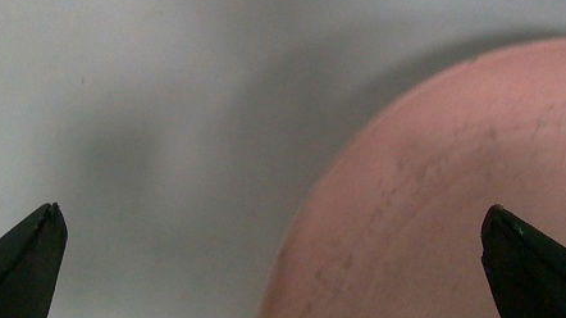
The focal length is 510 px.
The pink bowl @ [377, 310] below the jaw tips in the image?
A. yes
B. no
A

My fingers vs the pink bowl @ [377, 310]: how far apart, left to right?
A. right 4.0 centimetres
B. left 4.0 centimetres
A

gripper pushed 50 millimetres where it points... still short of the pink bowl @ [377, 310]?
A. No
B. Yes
A

